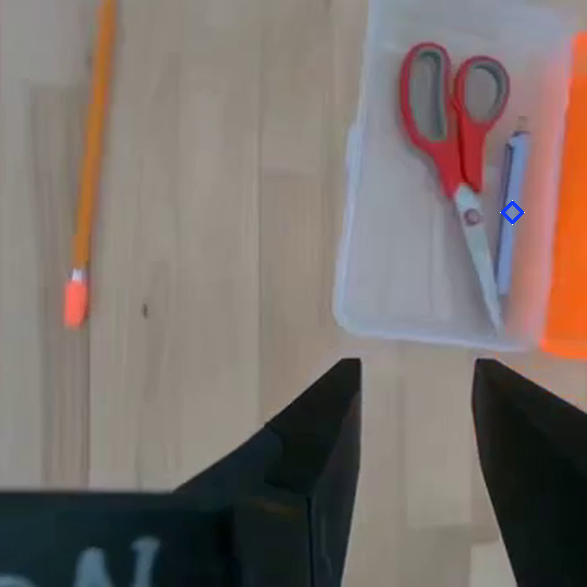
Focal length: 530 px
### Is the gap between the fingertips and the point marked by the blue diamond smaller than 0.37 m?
Yep.

